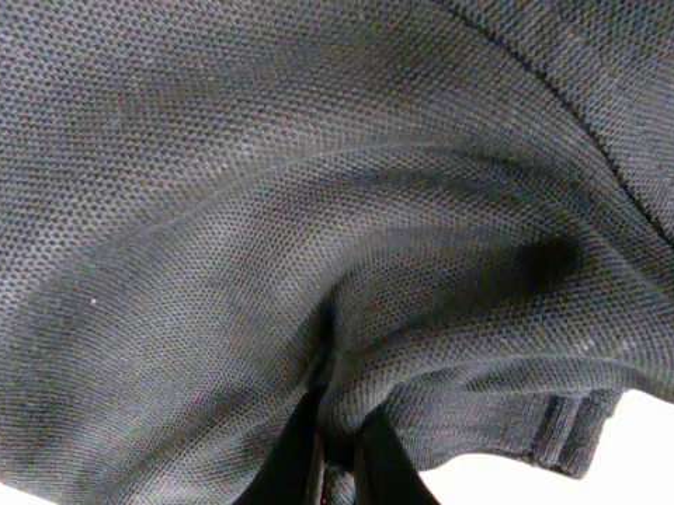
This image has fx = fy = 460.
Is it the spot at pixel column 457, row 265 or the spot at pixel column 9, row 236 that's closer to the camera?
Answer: spot at pixel column 9, row 236
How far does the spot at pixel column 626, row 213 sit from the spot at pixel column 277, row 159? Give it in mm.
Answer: 66
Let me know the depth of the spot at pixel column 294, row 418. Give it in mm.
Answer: 79
